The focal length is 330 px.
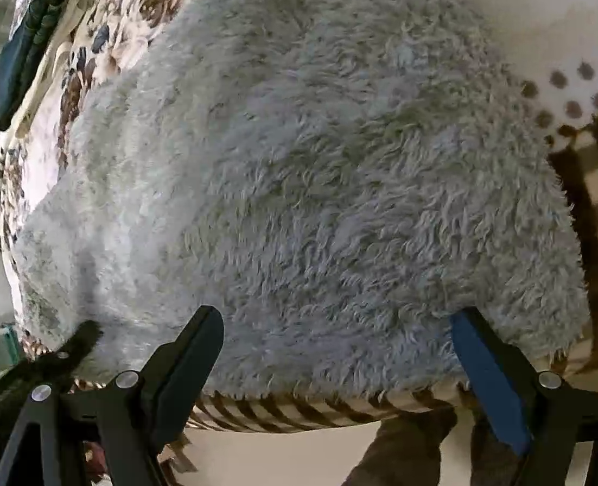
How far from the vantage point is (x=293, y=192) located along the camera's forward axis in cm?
13.1

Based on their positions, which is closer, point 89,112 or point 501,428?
point 501,428

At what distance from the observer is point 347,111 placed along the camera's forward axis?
0.12 meters

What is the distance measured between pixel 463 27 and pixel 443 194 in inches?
2.53

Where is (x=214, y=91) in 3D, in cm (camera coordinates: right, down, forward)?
(-4.1, -7.0, 14.3)

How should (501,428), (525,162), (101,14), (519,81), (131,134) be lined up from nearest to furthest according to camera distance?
(501,428)
(525,162)
(519,81)
(131,134)
(101,14)

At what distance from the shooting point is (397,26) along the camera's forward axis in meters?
0.10

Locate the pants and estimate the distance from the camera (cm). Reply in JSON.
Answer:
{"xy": [318, 156], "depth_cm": 12.3}

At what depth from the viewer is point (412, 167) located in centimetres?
10.9

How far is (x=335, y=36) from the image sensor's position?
0.365ft

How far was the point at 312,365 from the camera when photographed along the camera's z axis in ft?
0.48

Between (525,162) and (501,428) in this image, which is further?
(525,162)

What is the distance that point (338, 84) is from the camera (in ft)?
0.38

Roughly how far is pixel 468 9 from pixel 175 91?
148mm

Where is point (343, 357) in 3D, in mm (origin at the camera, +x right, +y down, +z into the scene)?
(18, 50, 139)

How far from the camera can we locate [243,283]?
15.1 cm

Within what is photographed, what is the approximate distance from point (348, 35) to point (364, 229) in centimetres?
7.5

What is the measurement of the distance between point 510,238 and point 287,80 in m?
0.11

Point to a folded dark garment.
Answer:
[33,36]
